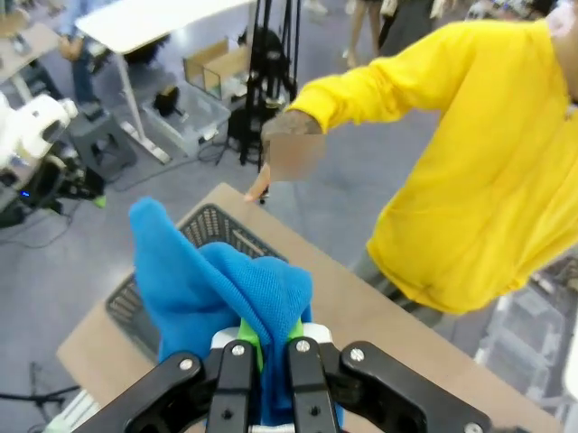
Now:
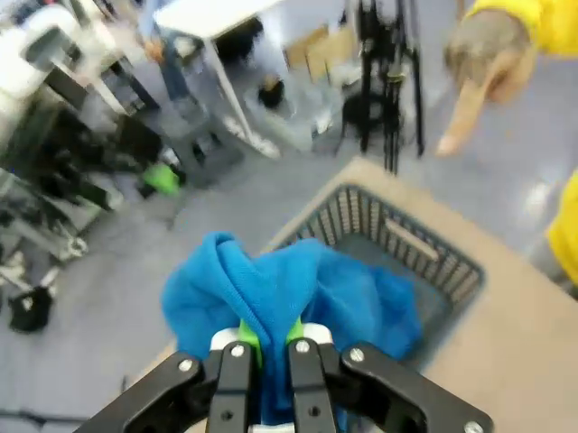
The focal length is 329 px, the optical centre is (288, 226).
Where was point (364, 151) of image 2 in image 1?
[242, 163]
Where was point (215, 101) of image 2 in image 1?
[116, 103]
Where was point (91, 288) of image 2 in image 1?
[0, 278]
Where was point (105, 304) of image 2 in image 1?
[13, 294]
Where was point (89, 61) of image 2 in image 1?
[11, 59]
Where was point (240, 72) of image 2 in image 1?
[141, 75]
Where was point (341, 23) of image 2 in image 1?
[240, 40]
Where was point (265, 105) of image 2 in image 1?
[159, 110]
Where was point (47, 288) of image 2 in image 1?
out of view
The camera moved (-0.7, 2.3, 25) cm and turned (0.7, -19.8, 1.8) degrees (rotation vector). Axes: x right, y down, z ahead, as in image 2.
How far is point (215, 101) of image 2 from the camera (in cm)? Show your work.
In image 1: (116, 103)
Lens distortion: too large to triangulate
Depth ≈ 229.4 cm
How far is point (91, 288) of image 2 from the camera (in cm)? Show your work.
In image 1: (0, 278)
Lens distortion: too large to triangulate
Depth ≈ 164.3 cm
